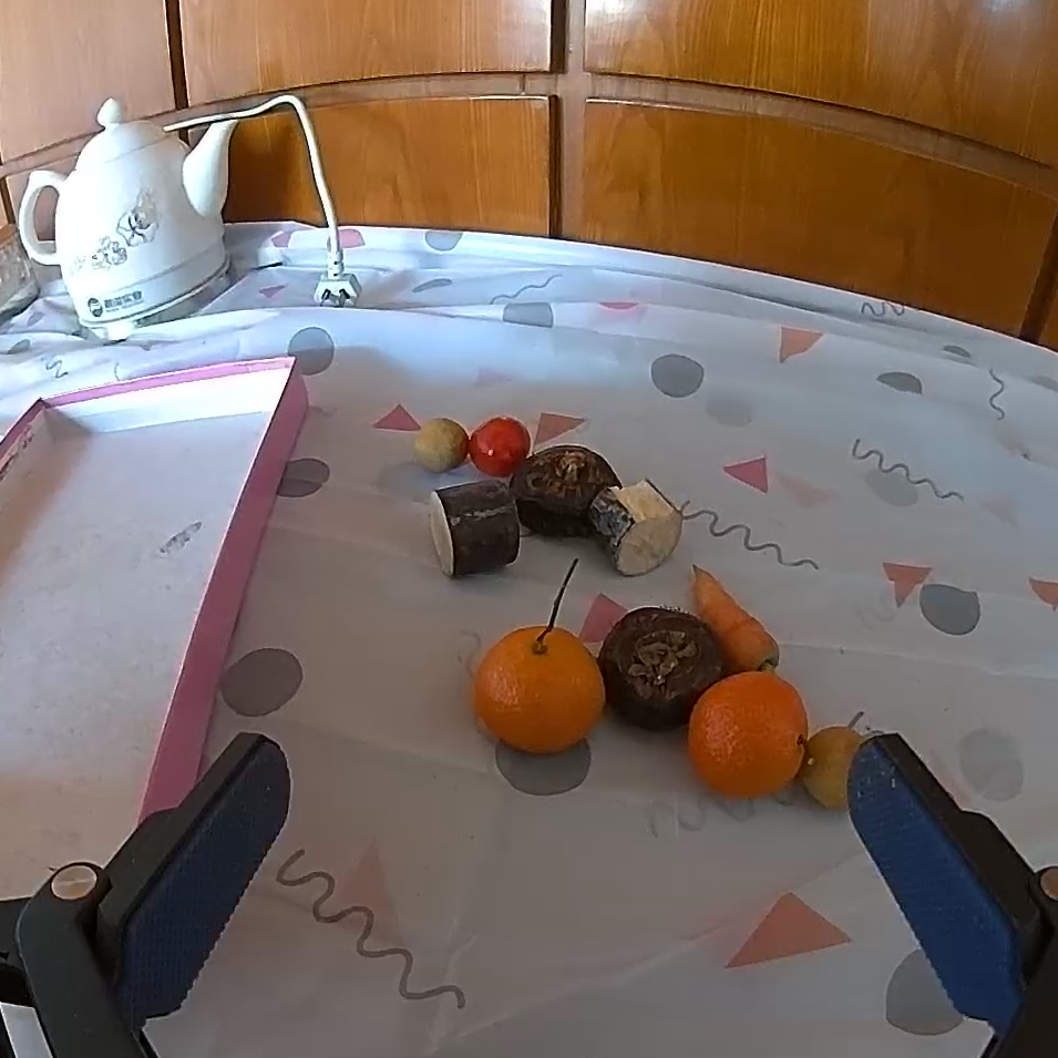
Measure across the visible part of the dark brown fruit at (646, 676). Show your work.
Real size ≈ 4.4 cm
Opposite edges: (615, 715), (696, 617)
Size in the image = √((696 − 615)² + (715 − 617)²) = 127 px
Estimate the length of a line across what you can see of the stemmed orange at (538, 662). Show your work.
Real size ≈ 3.7 cm
Opposite edges: (474, 676), (591, 651)
Size in the image = √((591 − 474)² + (676 − 651)²) = 120 px
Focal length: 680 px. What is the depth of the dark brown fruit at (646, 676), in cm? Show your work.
Depth = focal length × real size / size in the image = 680 × 4.4 / 127 = 23.6 cm
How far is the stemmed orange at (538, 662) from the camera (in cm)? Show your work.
Depth = focal length × real size / size in the image = 680 × 3.7 / 120 = 21.0 cm
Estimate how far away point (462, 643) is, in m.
0.24
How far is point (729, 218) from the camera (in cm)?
45.6
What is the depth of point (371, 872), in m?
0.18
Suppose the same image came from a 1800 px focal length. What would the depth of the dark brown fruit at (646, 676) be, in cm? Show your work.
Depth = focal length × real size / size in the image = 1800 × 4.4 / 127 = 62.4 cm
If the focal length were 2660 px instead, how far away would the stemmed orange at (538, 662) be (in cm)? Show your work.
Depth = focal length × real size / size in the image = 2660 × 3.7 / 120 = 82.0 cm
